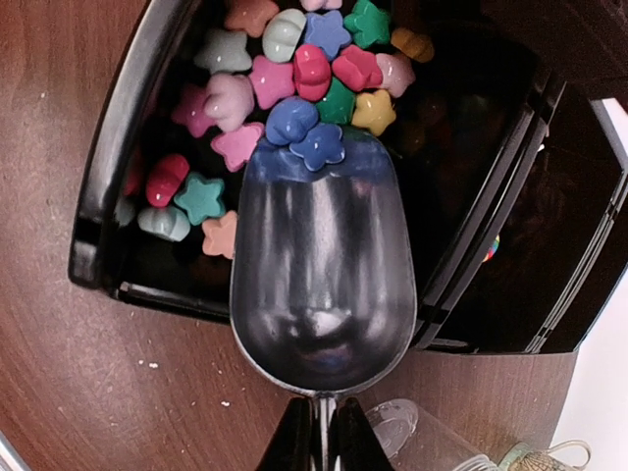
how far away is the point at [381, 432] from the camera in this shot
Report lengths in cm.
23.6 cm
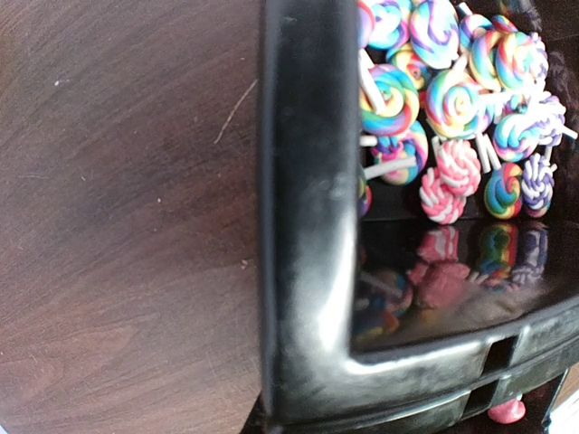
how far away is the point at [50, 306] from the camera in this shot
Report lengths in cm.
13.8 cm
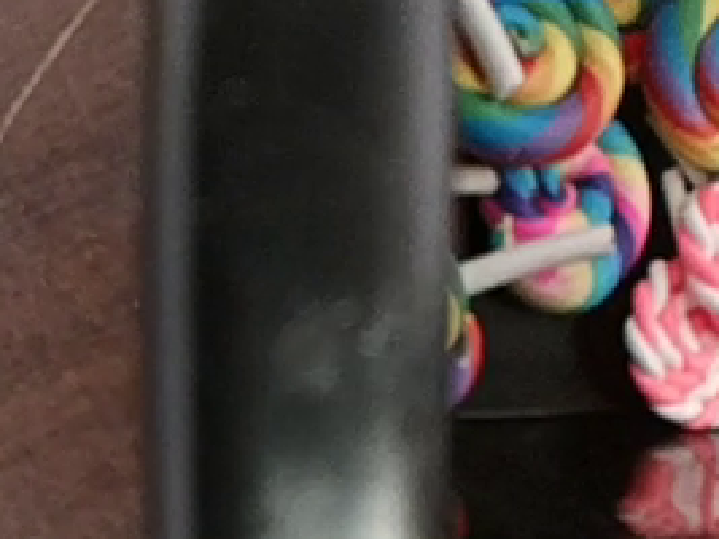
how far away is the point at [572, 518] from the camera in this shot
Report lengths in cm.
8.7 cm
